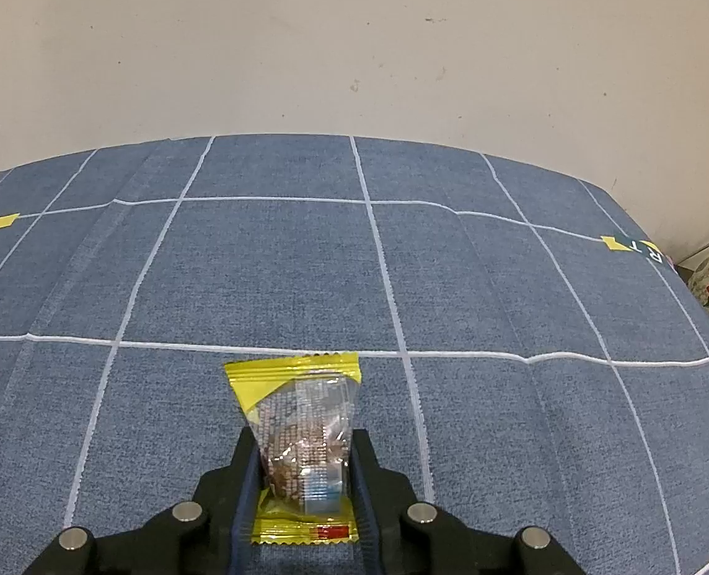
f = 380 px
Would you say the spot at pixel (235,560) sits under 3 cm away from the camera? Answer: No
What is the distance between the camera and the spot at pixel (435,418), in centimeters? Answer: Roughly 13.5 cm from the viewpoint.
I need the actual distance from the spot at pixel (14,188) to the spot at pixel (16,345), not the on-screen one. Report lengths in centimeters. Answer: I'd say 24.2 cm.
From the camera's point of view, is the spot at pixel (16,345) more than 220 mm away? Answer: No
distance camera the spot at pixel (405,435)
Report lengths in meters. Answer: I'd estimate 0.129 m.
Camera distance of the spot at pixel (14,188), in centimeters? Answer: The spot at pixel (14,188) sits about 25.3 cm away.
